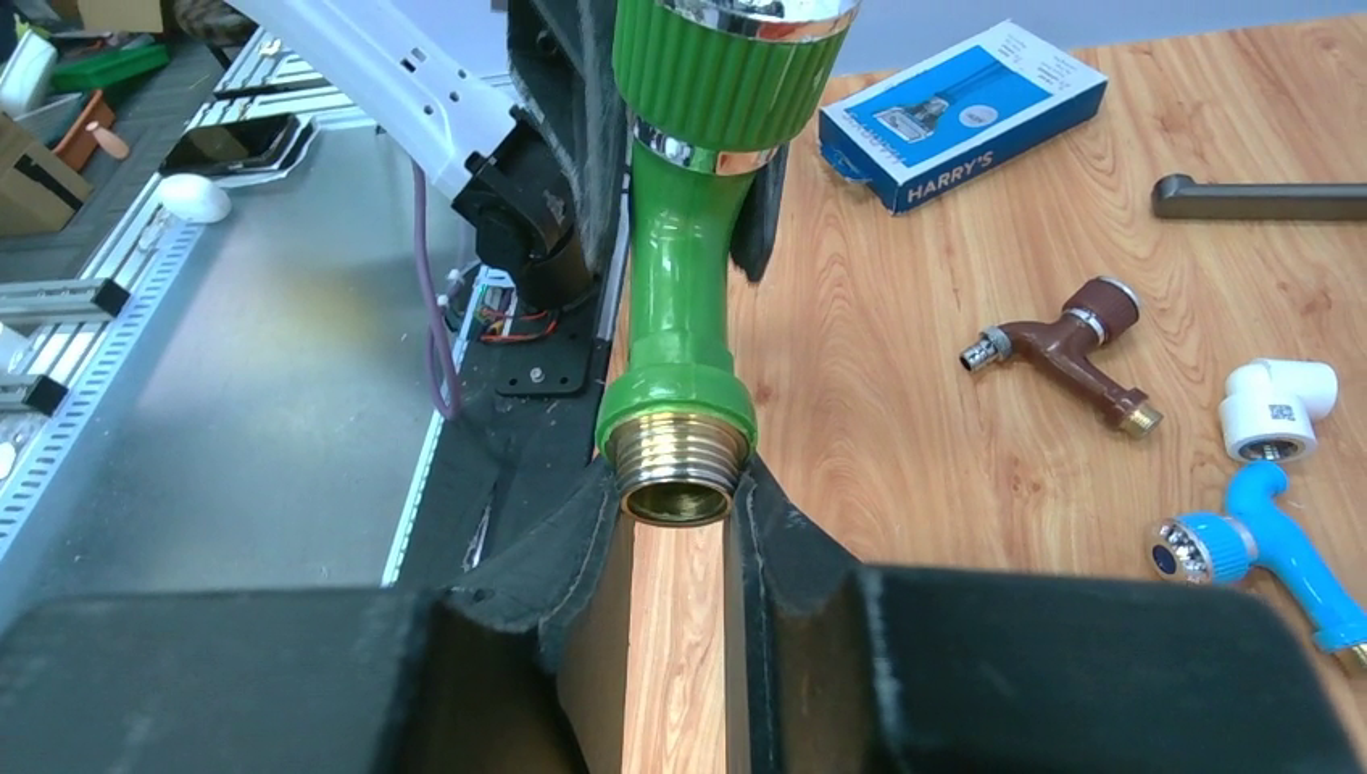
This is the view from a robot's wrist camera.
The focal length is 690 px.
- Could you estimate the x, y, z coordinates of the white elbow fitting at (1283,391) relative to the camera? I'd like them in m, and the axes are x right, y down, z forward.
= 0.330, 0.004, 0.371
